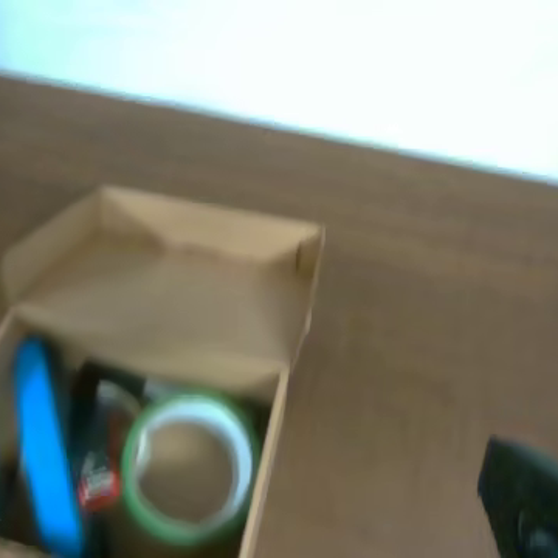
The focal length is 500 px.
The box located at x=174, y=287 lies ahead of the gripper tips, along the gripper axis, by 27 centimetres.
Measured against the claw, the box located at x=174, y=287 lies left.
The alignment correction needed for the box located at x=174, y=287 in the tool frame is 5 centimetres left and 9 centimetres down.
